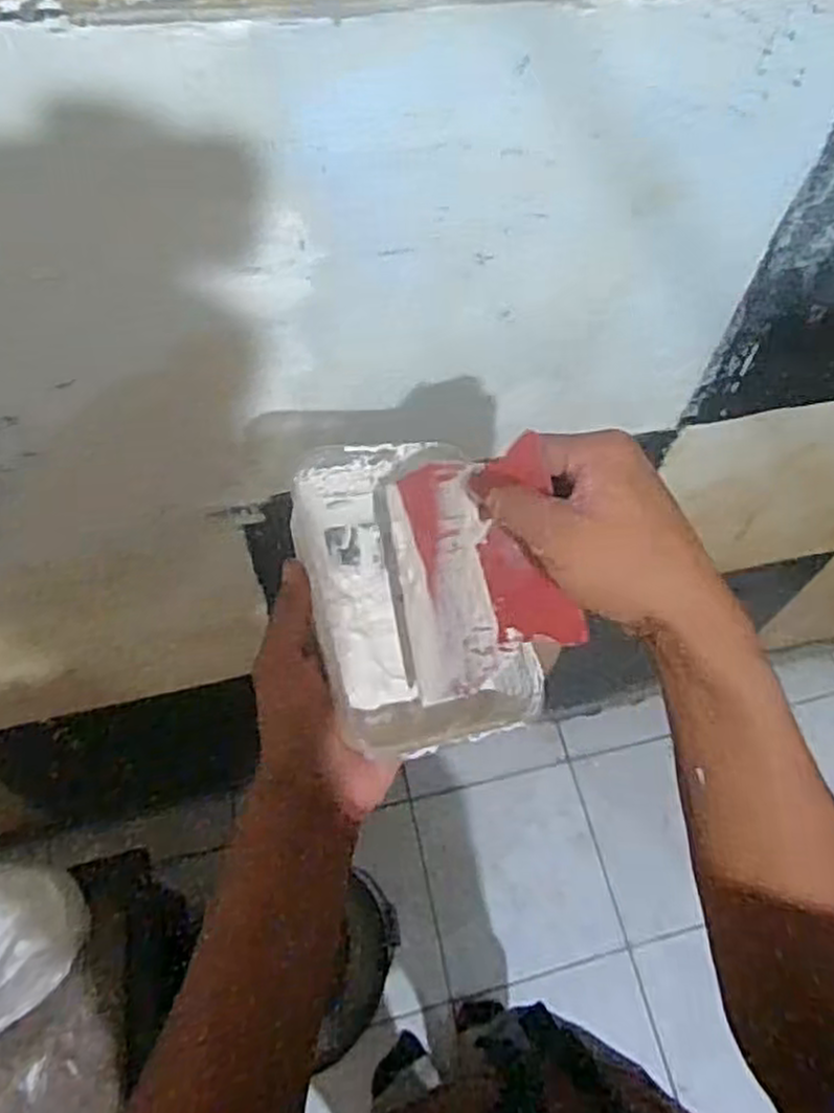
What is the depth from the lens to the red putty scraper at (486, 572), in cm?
40.7
